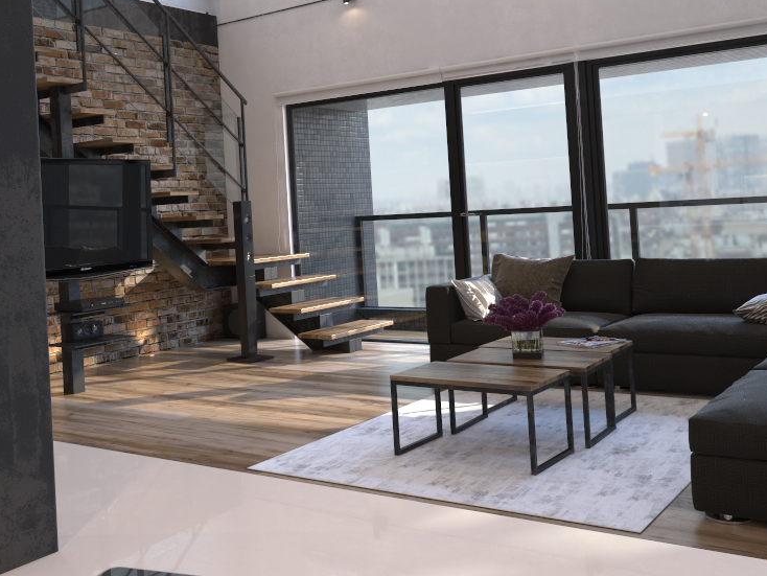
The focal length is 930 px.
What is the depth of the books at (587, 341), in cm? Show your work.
Opposite edges: (563, 345), (623, 338)
Actual size ≈ 30.6 cm
Apparent size = √((623 − 563)² + (345 − 338)²) = 60 px
Distance = focal length × actual size / apparent size = 930 × 30.6 / 60 = 474.3 cm
